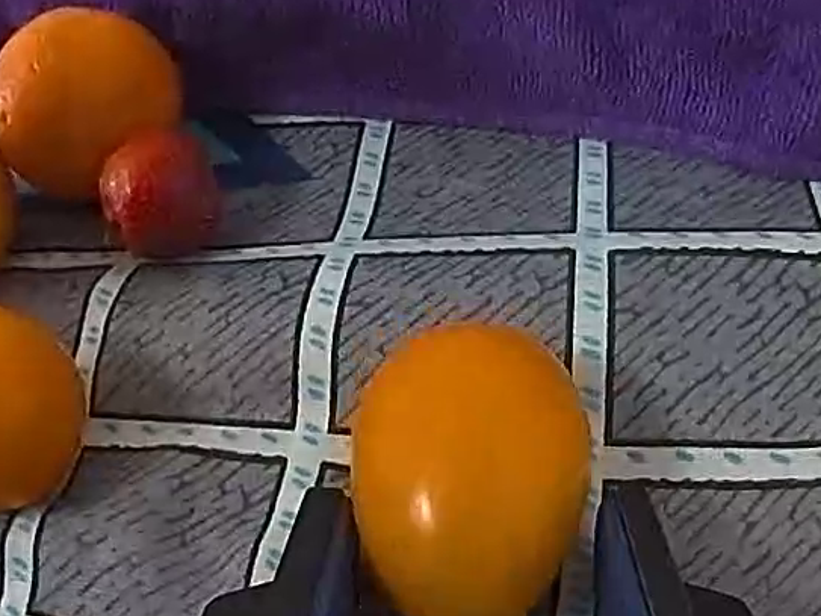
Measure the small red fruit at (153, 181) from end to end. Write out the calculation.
Physical span: about 2.3 cm
Opposite edges: (134, 135), (182, 253)
Span in pixels = sqrt((182 - 134)^2 + (253 - 135)^2) = 127 px
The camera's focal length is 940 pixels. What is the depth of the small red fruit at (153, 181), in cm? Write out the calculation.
Distance = focal length * physical span / span in pixels = 940 * 2.3 / 127 = 17.0 cm
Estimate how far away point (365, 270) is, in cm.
15.8
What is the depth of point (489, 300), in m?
0.151
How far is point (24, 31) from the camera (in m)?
0.163
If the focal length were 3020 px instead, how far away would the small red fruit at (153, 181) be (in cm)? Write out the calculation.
Distance = focal length * physical span / span in pixels = 3020 * 2.3 / 127 = 54.7 cm
